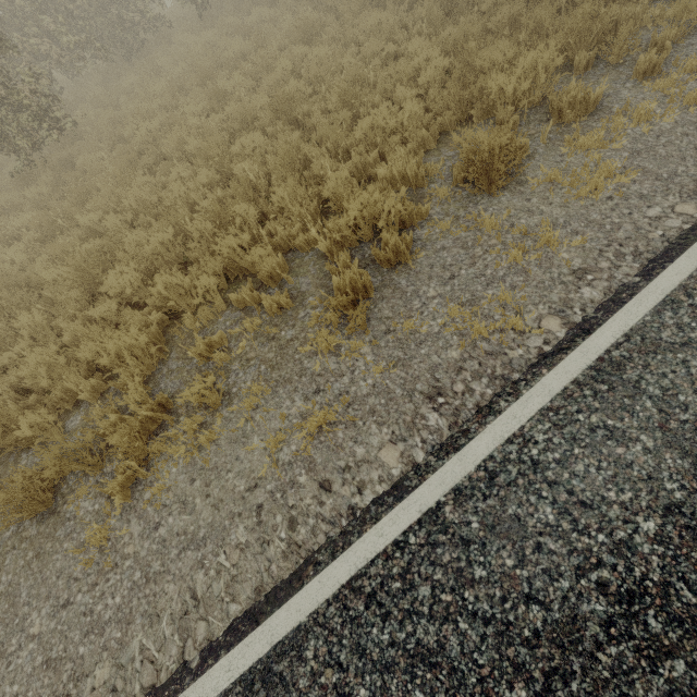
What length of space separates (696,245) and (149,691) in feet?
19.5

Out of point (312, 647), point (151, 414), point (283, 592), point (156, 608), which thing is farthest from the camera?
point (151, 414)

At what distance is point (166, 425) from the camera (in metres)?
3.99

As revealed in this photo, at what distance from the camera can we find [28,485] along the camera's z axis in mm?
3506

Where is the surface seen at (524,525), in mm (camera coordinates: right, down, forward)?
(1224, 1232, 2426)

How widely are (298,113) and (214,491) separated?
23.9 feet

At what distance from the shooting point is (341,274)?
390cm

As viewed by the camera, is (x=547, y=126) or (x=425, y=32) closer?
(x=547, y=126)

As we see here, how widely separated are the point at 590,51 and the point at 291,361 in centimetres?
668

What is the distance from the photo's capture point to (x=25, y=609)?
10.8 ft

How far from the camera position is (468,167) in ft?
14.3

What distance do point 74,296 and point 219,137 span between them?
4055 mm

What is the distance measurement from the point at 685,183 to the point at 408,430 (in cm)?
407

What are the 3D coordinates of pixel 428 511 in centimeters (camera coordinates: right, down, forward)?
(61, 124, 266)

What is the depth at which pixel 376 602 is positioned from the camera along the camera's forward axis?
2438 mm

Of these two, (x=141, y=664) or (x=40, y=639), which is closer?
(x=141, y=664)

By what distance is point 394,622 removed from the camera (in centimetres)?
234

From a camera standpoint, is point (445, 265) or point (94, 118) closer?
point (445, 265)

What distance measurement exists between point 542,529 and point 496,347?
5.25 feet

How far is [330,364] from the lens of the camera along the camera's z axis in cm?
381

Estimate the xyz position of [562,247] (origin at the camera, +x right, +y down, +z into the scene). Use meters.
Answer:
(2.33, -1.10, 3.79)

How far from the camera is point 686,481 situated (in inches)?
90.2

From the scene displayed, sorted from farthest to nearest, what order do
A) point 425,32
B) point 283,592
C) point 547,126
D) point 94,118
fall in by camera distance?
point 94,118 → point 425,32 → point 547,126 → point 283,592
